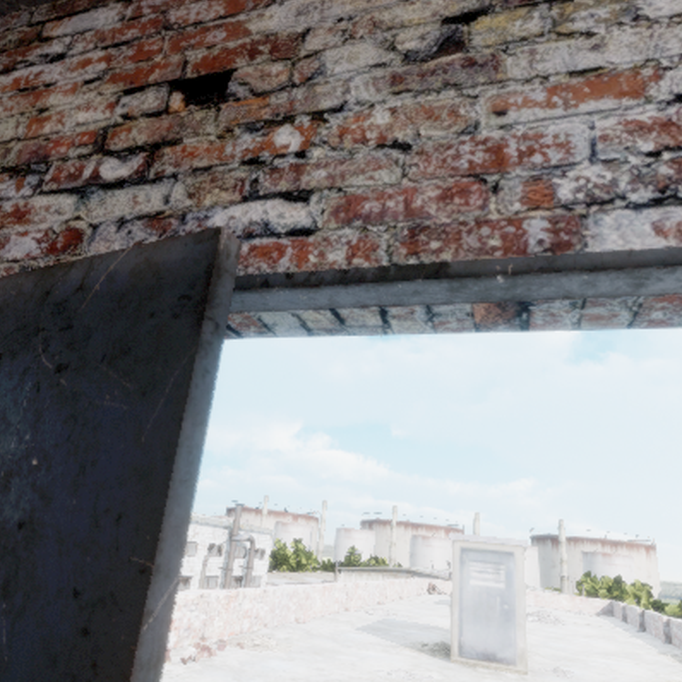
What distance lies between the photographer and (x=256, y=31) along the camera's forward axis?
4.24 feet

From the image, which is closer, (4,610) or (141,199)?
(4,610)

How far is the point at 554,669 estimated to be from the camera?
11.0 m

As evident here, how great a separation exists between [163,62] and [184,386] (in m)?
1.02

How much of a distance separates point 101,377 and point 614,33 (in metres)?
1.06

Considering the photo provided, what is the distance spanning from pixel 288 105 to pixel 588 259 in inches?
27.6

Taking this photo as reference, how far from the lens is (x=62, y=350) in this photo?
34.5 inches

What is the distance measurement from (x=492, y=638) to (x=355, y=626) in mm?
4843

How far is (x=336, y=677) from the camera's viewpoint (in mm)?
8243

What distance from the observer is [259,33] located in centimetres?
129

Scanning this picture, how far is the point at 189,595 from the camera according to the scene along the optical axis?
9.36m

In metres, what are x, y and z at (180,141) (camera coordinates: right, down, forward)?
(-0.36, -0.45, 1.23)

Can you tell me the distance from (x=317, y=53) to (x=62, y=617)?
1147 millimetres

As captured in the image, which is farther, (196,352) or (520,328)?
(520,328)

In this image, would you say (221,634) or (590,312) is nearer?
(590,312)

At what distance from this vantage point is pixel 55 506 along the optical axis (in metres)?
0.75

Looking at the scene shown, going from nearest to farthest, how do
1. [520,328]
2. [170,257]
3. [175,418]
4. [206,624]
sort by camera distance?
[175,418] < [170,257] < [520,328] < [206,624]

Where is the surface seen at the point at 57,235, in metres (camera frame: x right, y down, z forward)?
(-0.65, -0.24, 1.23)

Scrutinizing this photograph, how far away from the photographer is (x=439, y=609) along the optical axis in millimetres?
22514

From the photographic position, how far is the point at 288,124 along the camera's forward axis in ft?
3.76

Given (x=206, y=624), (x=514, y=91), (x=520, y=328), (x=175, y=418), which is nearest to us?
(x=175, y=418)

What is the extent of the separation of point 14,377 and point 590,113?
108cm

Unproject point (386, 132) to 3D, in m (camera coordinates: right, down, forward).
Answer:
(0.09, -0.40, 1.06)
